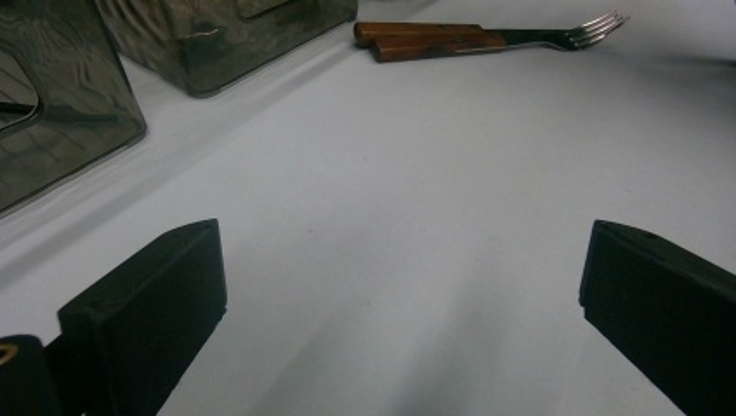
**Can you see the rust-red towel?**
no

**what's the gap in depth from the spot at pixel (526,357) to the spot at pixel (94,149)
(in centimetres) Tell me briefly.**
About 3.3cm.

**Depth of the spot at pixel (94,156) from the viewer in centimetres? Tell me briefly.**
The depth is 16.8cm.

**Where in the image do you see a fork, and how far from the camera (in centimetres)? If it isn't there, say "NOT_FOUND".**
(556,35), 28.6cm

